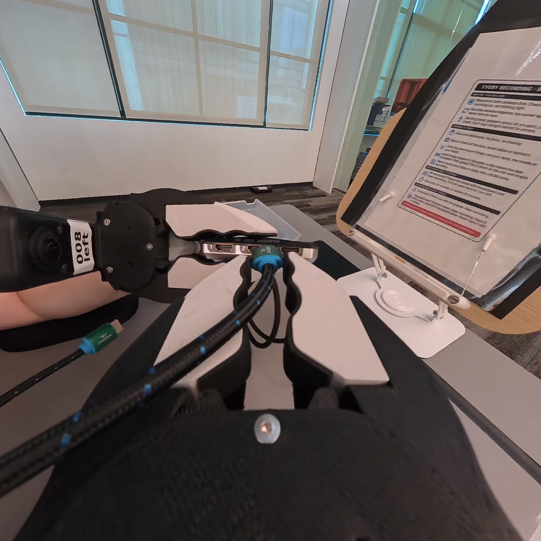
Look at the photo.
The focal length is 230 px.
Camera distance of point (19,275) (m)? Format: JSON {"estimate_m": 0.12}
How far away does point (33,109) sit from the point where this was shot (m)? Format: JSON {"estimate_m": 1.88}
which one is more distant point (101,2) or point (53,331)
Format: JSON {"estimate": "point (101,2)"}
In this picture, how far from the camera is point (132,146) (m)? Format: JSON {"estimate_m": 2.28}
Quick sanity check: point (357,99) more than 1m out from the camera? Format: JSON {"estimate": true}
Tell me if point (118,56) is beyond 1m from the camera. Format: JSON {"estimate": true}
